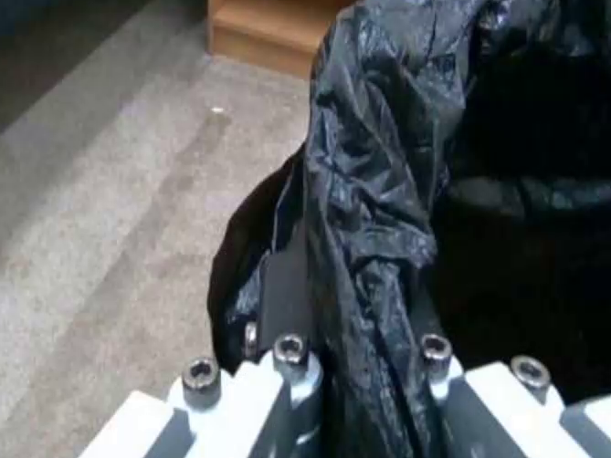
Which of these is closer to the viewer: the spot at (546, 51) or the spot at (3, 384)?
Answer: The spot at (546, 51).
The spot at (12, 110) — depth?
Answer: 80.7 centimetres.
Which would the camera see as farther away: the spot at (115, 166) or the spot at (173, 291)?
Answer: The spot at (115, 166).
